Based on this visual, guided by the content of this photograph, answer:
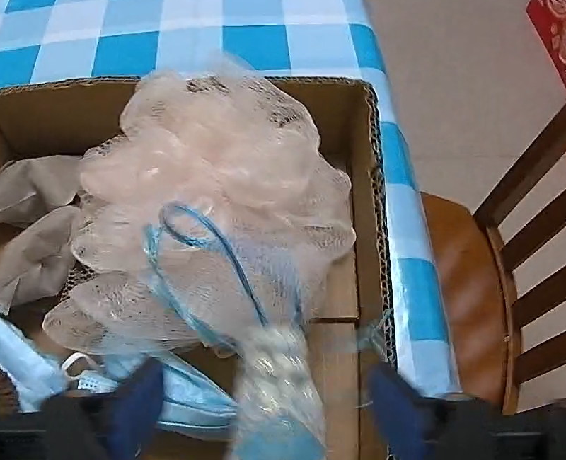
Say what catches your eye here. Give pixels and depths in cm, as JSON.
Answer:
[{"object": "cardboard box", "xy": [64, 116], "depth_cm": 32.2}, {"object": "bath pouf", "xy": [211, 168], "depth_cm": 22.2}]

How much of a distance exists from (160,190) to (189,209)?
1.6 centimetres

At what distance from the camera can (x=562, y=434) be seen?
80mm

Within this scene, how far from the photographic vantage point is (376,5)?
161.0 centimetres

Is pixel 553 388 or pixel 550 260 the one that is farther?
pixel 550 260

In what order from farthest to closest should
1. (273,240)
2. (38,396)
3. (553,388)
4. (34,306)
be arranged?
(553,388) > (34,306) > (38,396) > (273,240)

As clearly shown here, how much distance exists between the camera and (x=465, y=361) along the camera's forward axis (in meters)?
0.68

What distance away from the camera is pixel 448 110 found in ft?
4.66

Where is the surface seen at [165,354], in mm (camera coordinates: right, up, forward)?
(-57, -60, 246)

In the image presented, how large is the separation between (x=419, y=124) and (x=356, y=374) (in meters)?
1.20

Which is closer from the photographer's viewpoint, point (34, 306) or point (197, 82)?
point (197, 82)

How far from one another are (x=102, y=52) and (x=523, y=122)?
134.1 cm

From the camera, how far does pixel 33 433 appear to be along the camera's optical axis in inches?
3.01

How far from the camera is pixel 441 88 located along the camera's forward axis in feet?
4.78

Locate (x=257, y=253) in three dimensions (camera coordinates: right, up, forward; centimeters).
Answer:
(-1.1, -1.0, 22.2)

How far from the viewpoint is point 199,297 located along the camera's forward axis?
0.23 m

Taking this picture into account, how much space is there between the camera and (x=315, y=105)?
32.4 cm

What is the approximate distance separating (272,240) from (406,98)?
130.9cm
